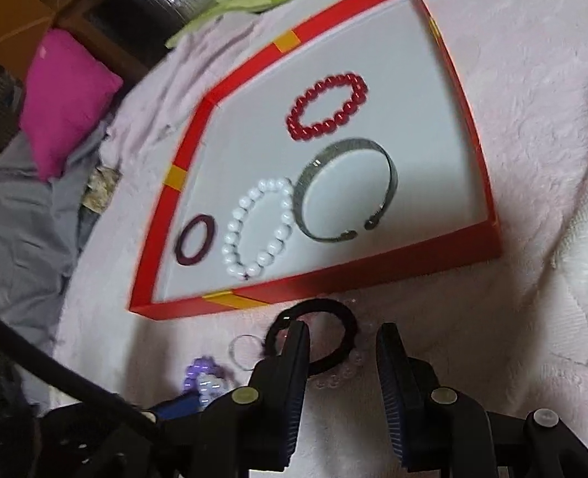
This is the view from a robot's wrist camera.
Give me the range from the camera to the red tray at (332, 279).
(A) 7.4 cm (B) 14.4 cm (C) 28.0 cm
B

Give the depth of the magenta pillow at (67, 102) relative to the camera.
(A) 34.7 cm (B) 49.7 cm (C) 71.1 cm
C

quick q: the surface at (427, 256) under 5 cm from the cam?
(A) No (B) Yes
A

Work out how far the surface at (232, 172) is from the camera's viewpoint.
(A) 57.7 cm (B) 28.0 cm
B

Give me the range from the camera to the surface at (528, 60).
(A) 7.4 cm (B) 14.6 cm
B

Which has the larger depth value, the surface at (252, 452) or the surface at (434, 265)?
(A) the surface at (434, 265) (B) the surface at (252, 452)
A

